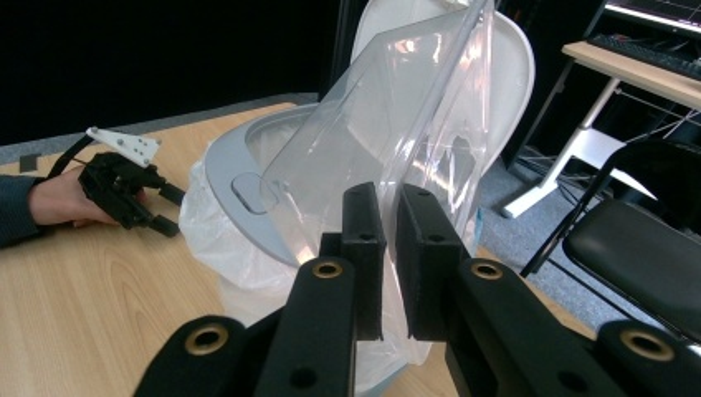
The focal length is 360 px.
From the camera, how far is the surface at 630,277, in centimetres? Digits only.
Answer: 84.5
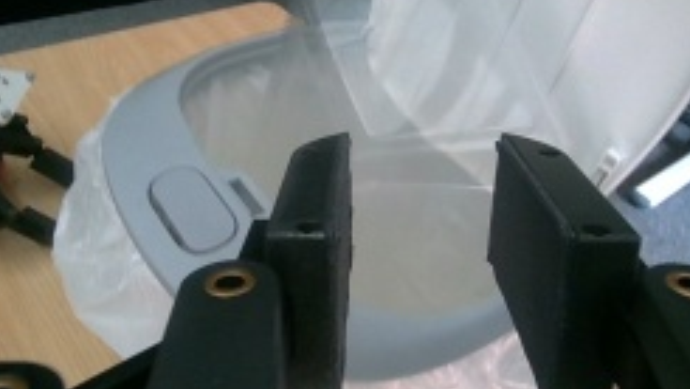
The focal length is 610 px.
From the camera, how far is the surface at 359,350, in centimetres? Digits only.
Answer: 19.4
